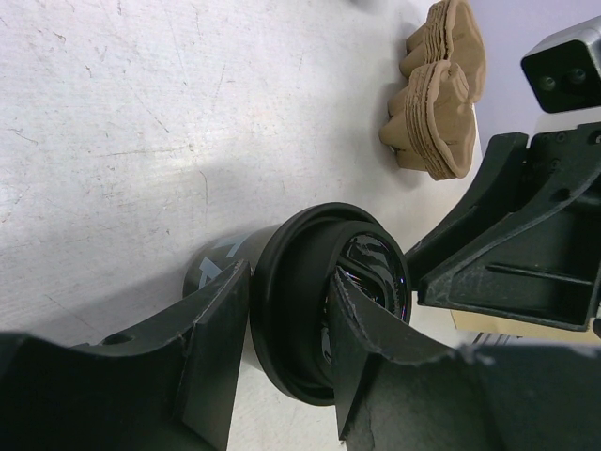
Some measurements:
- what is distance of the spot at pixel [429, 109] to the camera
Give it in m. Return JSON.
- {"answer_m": 0.327}
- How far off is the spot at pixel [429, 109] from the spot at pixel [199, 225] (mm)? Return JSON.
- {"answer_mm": 230}
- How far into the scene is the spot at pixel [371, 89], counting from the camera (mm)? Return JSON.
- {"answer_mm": 377}
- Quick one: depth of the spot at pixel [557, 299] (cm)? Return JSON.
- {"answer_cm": 18.4}
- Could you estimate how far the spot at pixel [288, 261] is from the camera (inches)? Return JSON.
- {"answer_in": 5.7}
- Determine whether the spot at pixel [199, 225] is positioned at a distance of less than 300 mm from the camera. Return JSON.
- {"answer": true}
